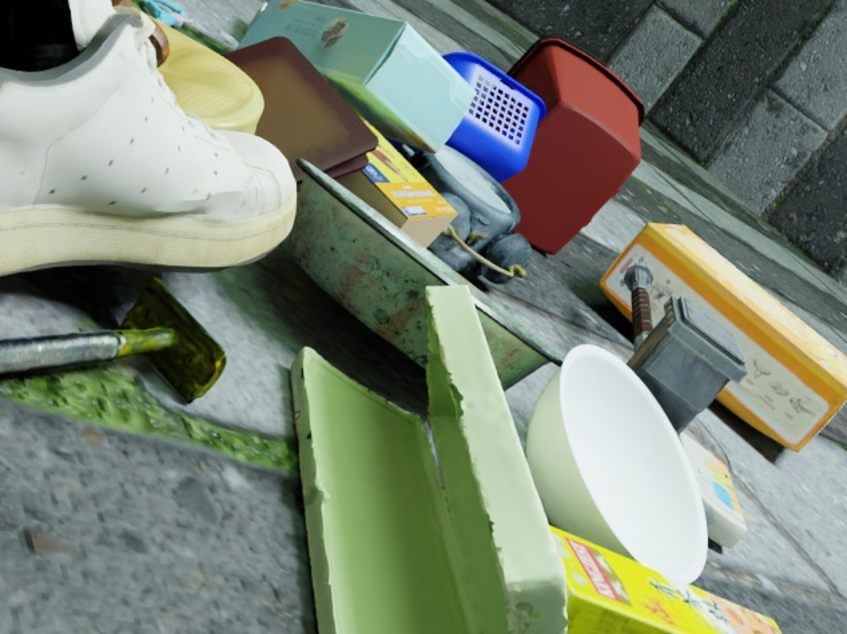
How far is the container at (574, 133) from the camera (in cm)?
104.8
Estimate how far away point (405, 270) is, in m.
0.56
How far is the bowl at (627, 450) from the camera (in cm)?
53.8
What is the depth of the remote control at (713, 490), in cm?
70.3
